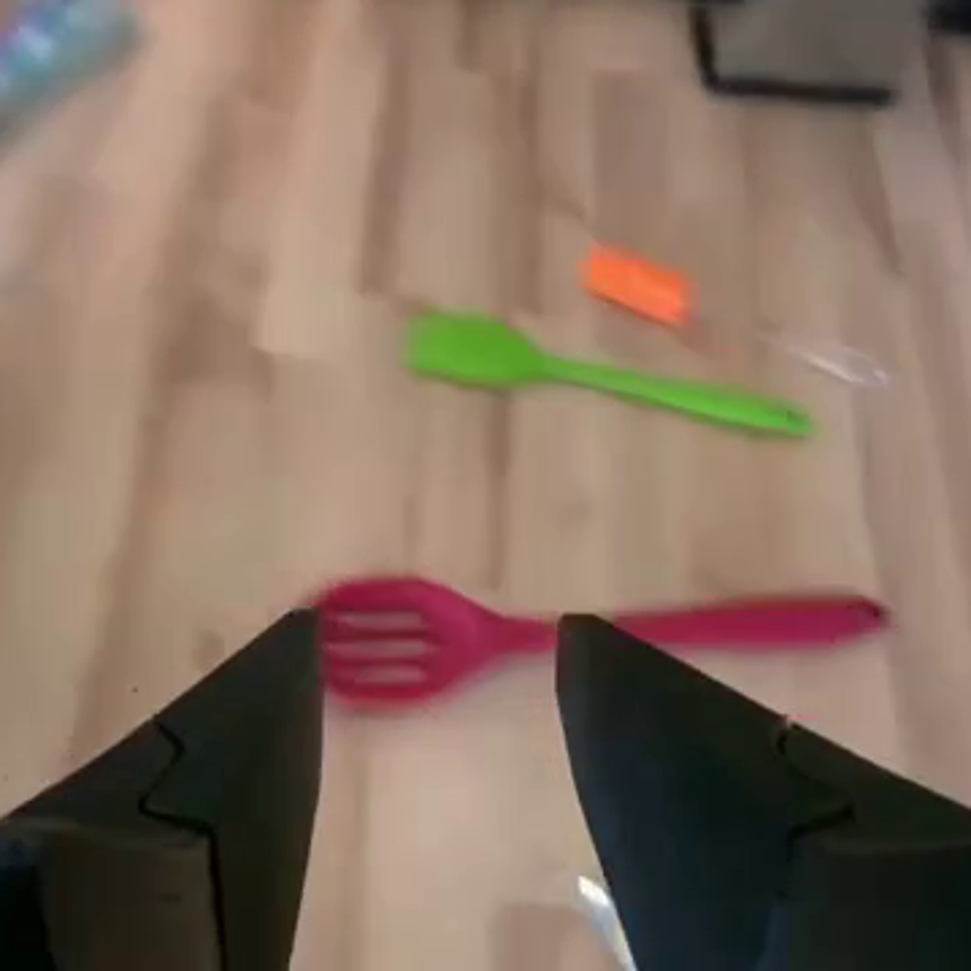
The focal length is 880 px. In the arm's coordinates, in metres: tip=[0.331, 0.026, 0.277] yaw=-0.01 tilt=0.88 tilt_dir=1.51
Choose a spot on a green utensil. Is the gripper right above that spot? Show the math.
Green utensil: at (471, 350)
Spot straight below the gripper: (349, 890)
Offset right in the image ≈ 0.060 m
Offset up in the image ≈ 0.249 m
Image right, in the arm's axes = (cos(yaw), sin(yaw)) = (cos(-0.01), sin(-0.01)) = (1.000, -0.010)
Image up, in the arm's axes = (-sin(yaw), cos(yaw)) = (0.010, 1.000)
Move = offset right × image right + offset up × image up = 0.060 × (1.000, -0.010) + 0.249 × (0.010, 1.000) = (0.062, 0.248) m
Target = tip + move = (0.331, 0.026) + (0.062, 0.248) = (0.393, 0.274) m
Length of the move = √(0.062² + 0.248²) = 0.256 m
Lined up (within 0.02 m)? 0.256 ≥ 0.02, so no
